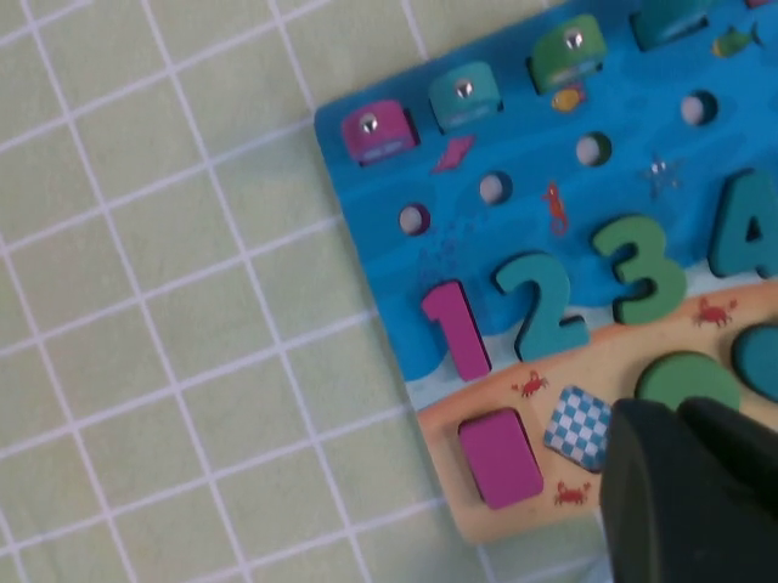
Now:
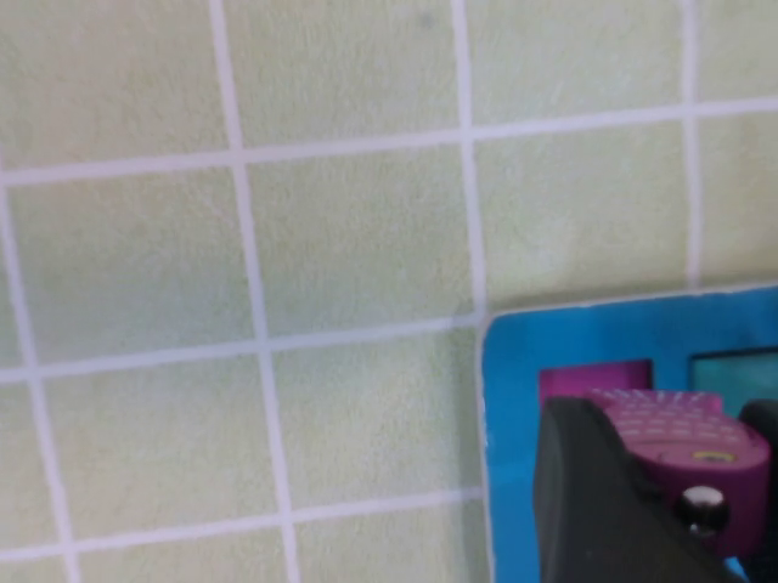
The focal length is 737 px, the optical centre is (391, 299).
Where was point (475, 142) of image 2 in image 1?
[288, 24]
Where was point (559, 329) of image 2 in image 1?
[356, 109]
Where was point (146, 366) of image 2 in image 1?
[158, 194]
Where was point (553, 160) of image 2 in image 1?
[332, 20]
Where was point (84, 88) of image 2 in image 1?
[94, 60]
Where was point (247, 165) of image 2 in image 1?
[178, 74]
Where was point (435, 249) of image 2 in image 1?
[284, 89]
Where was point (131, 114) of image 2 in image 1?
[118, 66]
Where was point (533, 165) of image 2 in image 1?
[322, 26]
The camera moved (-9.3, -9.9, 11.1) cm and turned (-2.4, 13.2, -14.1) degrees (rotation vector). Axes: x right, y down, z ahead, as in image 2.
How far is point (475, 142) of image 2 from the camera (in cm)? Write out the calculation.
Match in image 1: (288, 24)
Lens distortion: small
Corrected for the turn = (288, 24) rotated by (2.4, -13.2, 14.1) degrees = (185, -66)
Shift in x = 185 - 475 = -290 px
Pixels from centre = 185 - 391 = -206 px
Depth = (focal length * move right - pixels from centre * move ahead) / shift = (737 * (-9.3) - (-206) * 11.1) / (-290) = (-6854.1 - (-2286.6)) / (-290) = -4567.5 / (-290) = 15.8 cm
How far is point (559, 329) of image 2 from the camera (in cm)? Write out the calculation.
Match in image 1: (356, 109)
Lens distortion: small
Corrected for the turn = (356, 109) rotated by (2.4, -13.2, 14.1) degrees = (236, 45)
Shift in x = 236 - 559 = -323 px
Pixels from centre = 236 - 391 = -155 px
Depth = (focal length * move right - pixels from centre * move ahead) / shift = (737 * (-9.3) - (-155) * 11.1) / (-323) = (-6854.1 - (-1720.5)) / (-323) = -5133.6 / (-323) = 15.9 cm
